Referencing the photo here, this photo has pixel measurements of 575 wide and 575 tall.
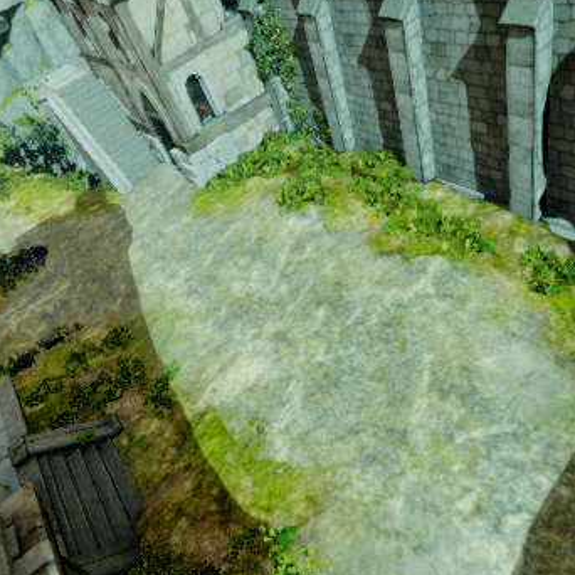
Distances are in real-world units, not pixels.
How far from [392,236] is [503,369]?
16.6 ft

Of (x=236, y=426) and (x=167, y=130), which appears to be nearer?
(x=236, y=426)

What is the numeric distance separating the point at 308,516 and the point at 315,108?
46.9ft

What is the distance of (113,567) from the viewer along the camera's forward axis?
10.1 m

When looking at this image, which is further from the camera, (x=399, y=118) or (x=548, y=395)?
(x=399, y=118)

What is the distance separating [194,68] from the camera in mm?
19279

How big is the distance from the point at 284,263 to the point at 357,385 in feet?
17.7

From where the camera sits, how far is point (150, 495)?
11.7 m

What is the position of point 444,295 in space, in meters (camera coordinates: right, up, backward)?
(3.70, -0.19, -12.76)

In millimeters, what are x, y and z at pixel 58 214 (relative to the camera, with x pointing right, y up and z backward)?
(-10487, 3317, -24365)

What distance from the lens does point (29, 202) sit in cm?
2594

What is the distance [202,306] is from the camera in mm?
16015

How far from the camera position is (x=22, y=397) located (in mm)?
14985

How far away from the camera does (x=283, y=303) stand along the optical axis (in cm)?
1471

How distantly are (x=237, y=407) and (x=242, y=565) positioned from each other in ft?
11.5

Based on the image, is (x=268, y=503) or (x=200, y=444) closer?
(x=268, y=503)

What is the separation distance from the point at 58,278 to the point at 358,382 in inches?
532

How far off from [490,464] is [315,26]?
13260 millimetres

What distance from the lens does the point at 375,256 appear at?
1446 cm

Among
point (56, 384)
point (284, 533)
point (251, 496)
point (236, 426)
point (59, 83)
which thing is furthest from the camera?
point (59, 83)

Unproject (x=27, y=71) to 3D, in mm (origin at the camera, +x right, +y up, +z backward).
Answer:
(-15126, 12529, -31014)

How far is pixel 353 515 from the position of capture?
9.69 meters

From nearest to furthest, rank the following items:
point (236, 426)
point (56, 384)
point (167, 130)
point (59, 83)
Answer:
point (236, 426) → point (56, 384) → point (167, 130) → point (59, 83)
